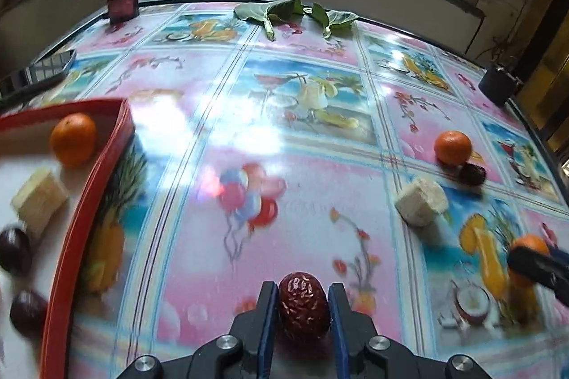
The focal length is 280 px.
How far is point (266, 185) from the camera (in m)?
0.164
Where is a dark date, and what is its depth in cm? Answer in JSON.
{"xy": [473, 174], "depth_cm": 19.7}
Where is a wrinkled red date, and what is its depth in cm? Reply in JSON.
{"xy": [304, 309], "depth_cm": 10.8}
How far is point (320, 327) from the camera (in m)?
0.108
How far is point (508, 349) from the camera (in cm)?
13.3
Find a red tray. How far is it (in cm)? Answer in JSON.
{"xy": [83, 221], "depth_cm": 10.5}
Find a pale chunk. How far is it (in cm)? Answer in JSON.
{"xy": [421, 202], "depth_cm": 15.8}
